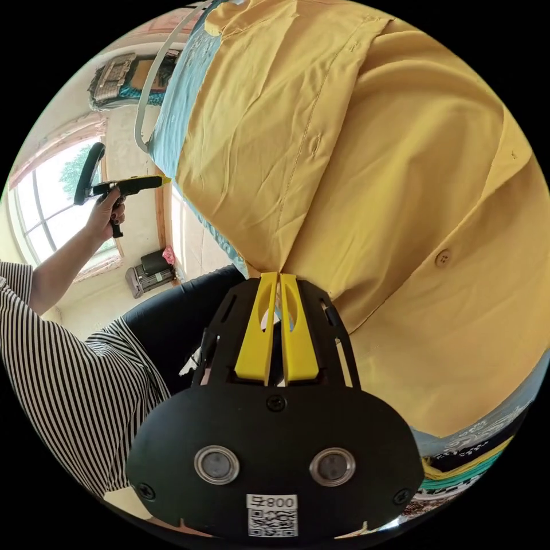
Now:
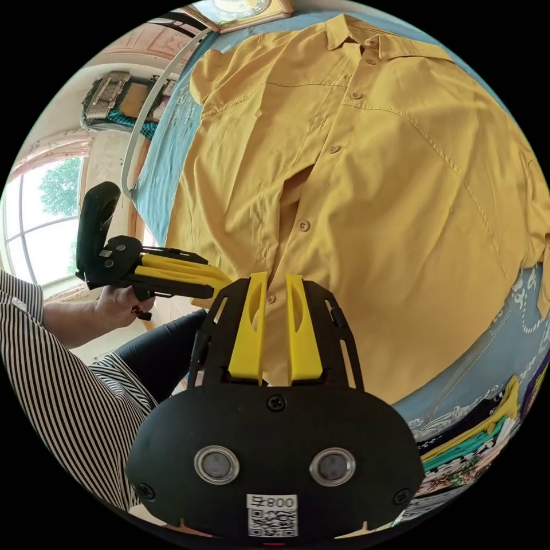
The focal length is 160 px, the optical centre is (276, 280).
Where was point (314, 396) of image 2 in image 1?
on the gripper
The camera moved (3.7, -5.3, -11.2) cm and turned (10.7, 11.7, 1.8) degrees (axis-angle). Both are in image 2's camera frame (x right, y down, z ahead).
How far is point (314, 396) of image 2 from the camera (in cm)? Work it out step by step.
Match in image 1: it moves with the camera, so can't triangulate
Depth ≈ 4.6 cm
